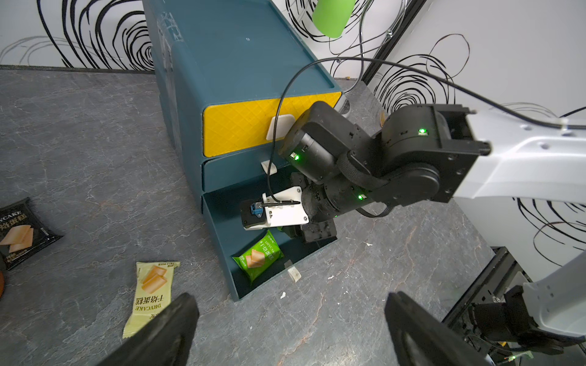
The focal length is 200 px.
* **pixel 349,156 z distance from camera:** 0.20 m
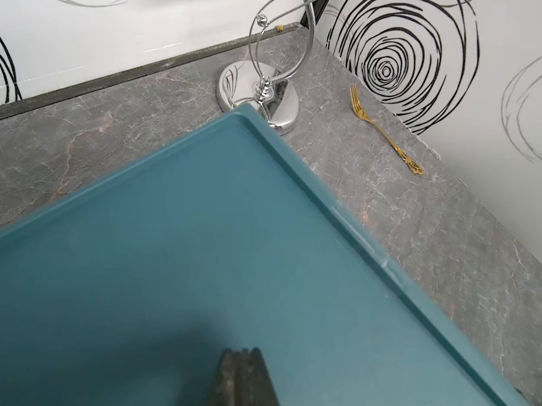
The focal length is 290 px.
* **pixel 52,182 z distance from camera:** 0.30 m
